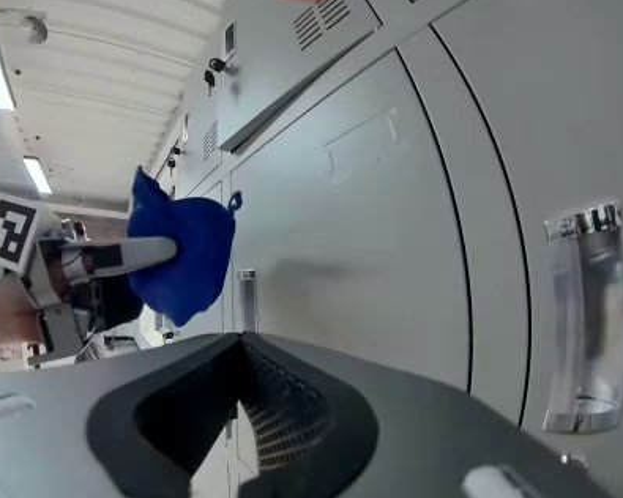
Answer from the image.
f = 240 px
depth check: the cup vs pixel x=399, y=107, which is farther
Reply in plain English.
This photo doesn't show any cup.
Along the viewing direction, how far away is pixel x=229, y=163? A rough figure will do. Reply in plain English.
I'd say 327 mm.
Locate the cloth and estimate the distance from the camera (mm).
x=185, y=246, 199 mm
Estimate the distance between the camera and pixel x=322, y=186. A rough figure will do. Reply in plain English.
Pixel x=322, y=186 sits about 203 mm away.
